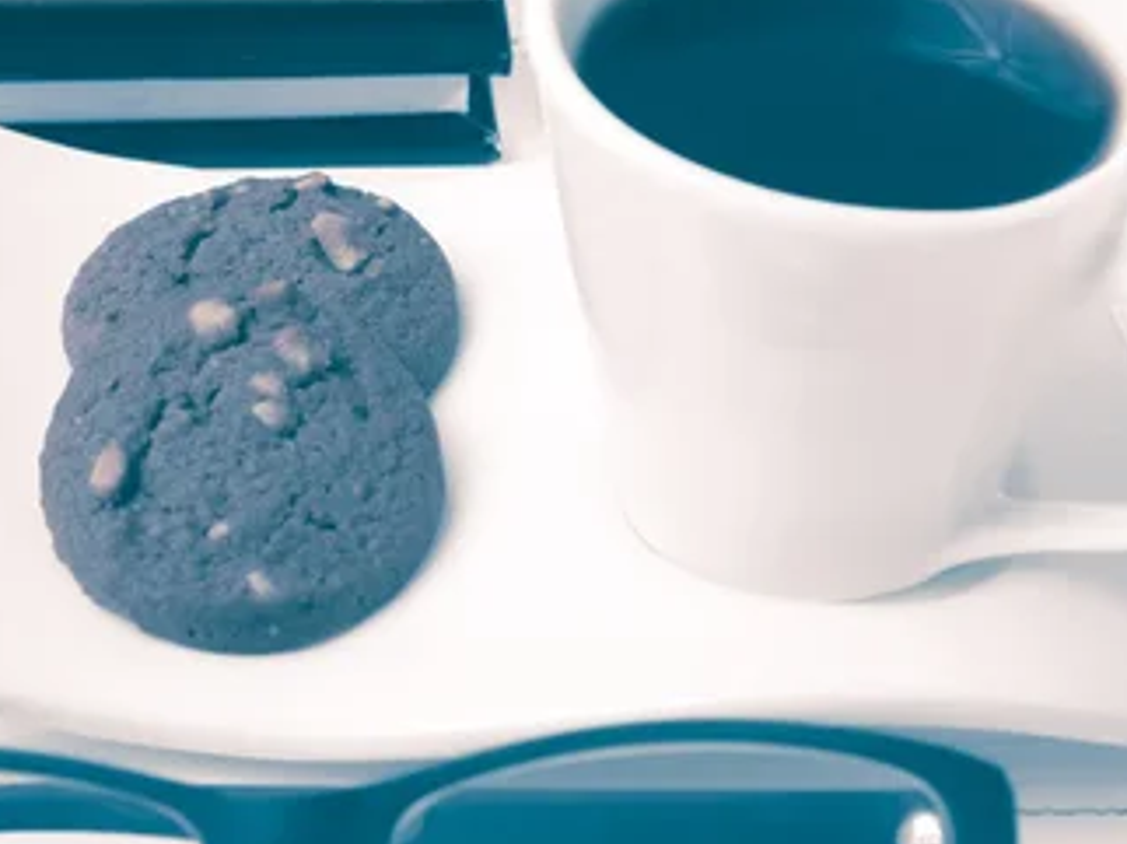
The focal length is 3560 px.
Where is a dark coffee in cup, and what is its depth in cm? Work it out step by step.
Pixel: (855, 82)
Edges: (582, 40), (1114, 117)
Apparent size = √((1114 − 582)² + (117 − 40)²) = 538 px
Real size ≈ 5.4 cm
Distance = focal length × real size / apparent size = 3560 × 5.4 / 538 = 35.7 cm
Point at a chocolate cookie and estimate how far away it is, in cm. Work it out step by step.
Pixel: (243, 474)
Edges: (43, 467), (442, 481)
Apparent size = √((442 − 43)² + (481 − 467)²) = 399 px
Real size ≈ 4.1 cm
Distance = focal length × real size / apparent size = 3560 × 4.1 / 399 = 36.6 cm
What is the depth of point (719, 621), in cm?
36.8
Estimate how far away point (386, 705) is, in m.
0.36
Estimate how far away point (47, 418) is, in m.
0.39
